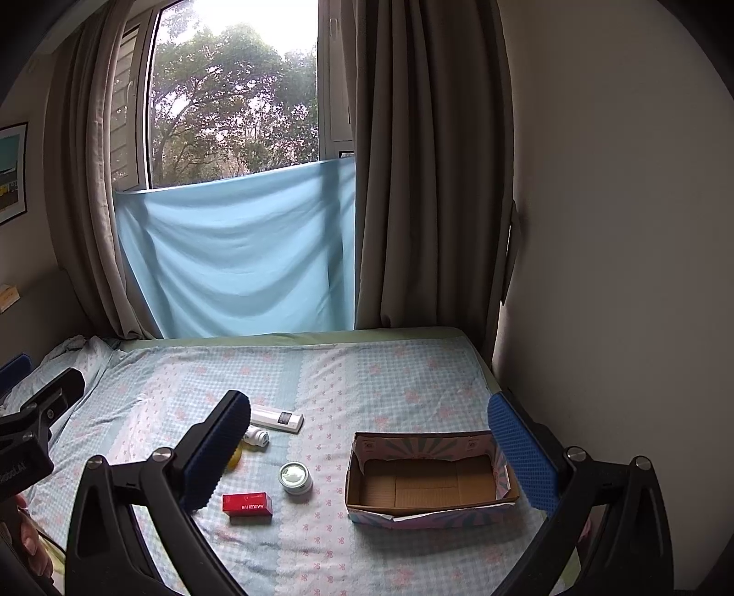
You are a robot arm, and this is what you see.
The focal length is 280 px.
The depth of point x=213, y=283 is 45.9in.
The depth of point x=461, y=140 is 30.8in.
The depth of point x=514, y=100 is 25.5in.
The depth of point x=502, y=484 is 17.7in.
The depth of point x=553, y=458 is 2.6in.
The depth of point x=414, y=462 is 22.6in.
